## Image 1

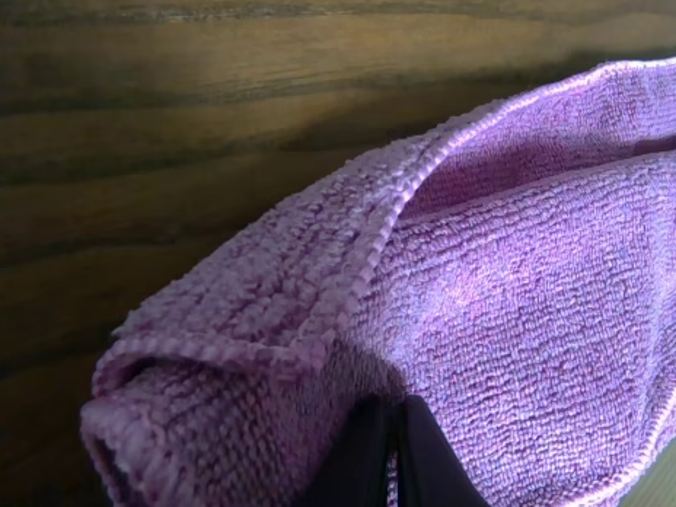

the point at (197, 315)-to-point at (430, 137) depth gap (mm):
36
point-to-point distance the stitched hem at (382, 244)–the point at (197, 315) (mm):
32
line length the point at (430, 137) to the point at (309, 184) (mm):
31
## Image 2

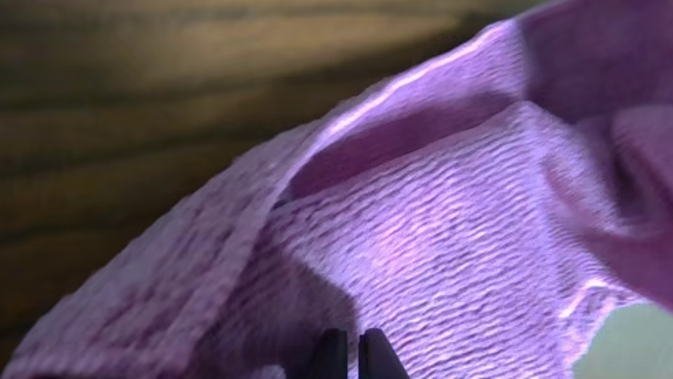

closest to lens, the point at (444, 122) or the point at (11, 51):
point at (11, 51)
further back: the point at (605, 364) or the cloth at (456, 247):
point at (605, 364)
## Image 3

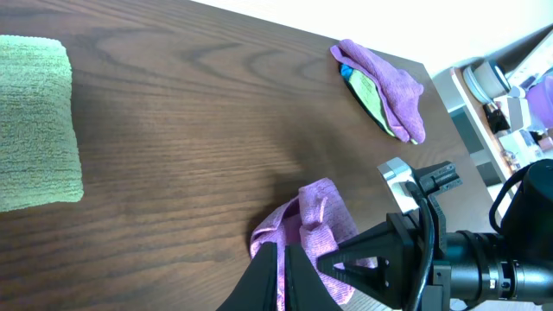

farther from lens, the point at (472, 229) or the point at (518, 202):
point at (472, 229)
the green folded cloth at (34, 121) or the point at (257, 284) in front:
point at (257, 284)
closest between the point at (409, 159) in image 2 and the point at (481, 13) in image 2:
point at (409, 159) in image 2
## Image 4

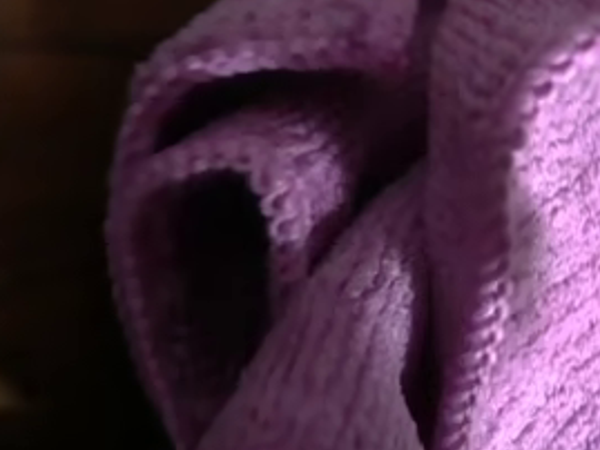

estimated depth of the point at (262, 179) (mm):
72
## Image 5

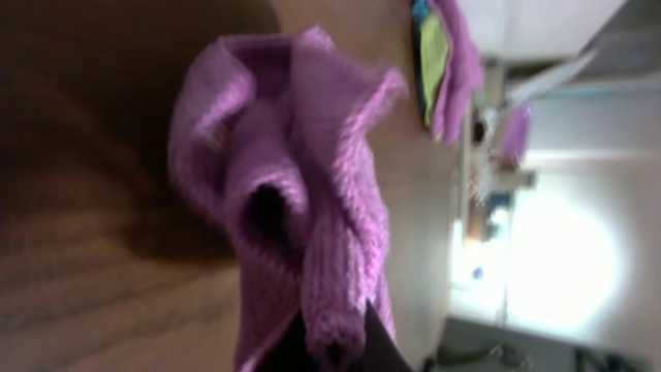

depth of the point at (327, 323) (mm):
65
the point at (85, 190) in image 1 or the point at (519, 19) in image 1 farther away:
point at (519, 19) in image 1
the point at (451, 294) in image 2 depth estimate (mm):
111
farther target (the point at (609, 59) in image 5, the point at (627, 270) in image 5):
point at (627, 270) in image 5
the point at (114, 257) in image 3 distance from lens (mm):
231
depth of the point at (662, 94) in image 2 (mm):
129
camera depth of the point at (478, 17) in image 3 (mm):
847
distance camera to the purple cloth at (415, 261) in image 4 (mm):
75
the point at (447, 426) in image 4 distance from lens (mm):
78
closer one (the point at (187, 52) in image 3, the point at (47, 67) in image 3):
point at (47, 67) in image 3
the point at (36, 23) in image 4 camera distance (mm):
84
